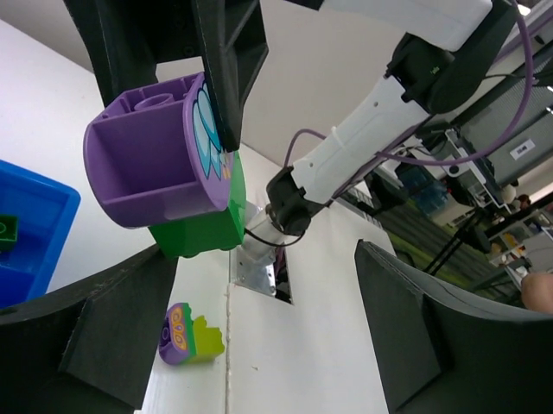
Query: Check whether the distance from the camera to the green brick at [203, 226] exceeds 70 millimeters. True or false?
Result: True
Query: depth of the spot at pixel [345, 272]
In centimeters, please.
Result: 76.8 centimeters
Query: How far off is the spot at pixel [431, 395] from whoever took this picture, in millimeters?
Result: 79 millimeters
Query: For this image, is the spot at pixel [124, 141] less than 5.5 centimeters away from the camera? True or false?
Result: False
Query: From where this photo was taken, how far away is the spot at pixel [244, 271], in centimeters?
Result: 54.9 centimeters
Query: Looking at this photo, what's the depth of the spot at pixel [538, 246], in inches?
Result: 115.9 inches
